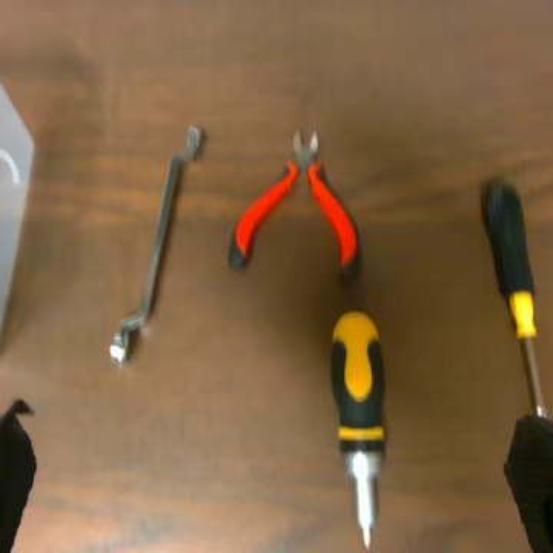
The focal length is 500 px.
Which side of the fingers is the wrench near (132, 323) on, and how far over (cm)?
Answer: 8.1 cm to the left.
Give me the side offset to the yellow-and-black screwdriver near (357, 358), measured from the fingertips. Answer in cm.
Answer: Estimate: 4.8 cm to the right.
Is the wrench near (132, 323) still farther away than 30 cm along the line the tool tip is pointing? Answer yes or no.
Answer: no
